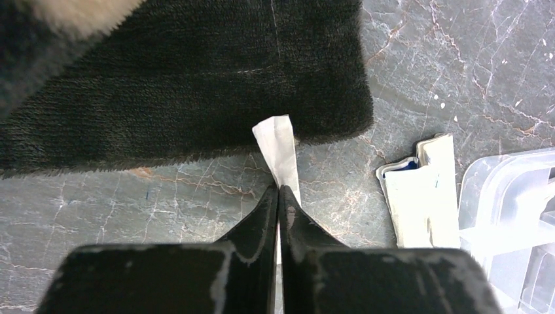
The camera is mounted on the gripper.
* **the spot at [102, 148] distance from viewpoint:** 12 cm
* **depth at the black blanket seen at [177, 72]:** 12 cm
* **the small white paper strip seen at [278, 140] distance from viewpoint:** 14 cm
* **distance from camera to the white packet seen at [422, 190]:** 16 cm
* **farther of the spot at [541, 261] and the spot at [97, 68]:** the spot at [541, 261]
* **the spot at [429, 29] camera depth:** 15 cm
